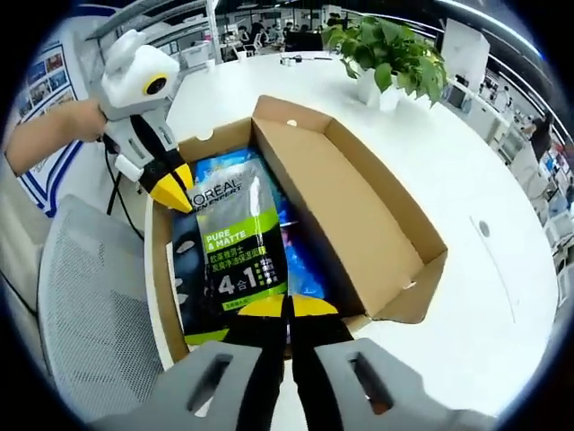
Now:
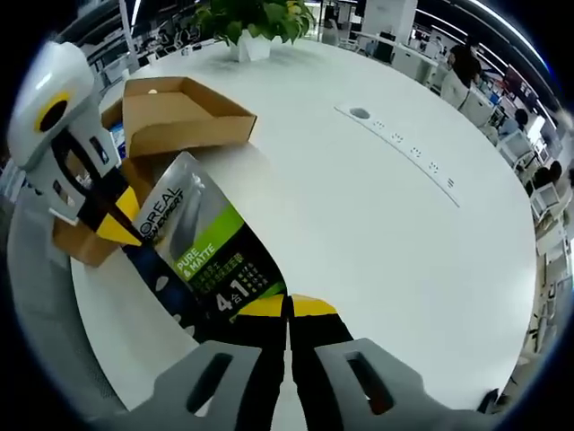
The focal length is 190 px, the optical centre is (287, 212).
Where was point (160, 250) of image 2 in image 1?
moved
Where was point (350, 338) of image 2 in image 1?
on the gripper
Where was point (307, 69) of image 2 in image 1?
[437, 145]
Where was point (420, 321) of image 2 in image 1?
out of view
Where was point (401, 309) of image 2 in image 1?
out of view
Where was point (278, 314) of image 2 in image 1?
on the gripper
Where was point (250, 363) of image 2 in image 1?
on the gripper
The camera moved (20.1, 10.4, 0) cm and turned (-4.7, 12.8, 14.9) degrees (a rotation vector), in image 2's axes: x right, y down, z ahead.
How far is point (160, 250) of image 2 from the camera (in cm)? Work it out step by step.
Same point in image 1: it moved, so can't triangulate
Depth by eye ~ 13.3 cm
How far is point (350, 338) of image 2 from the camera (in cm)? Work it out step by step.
Same point in image 1: it moves with the camera, so can't triangulate
Depth by eye ~ 6.0 cm
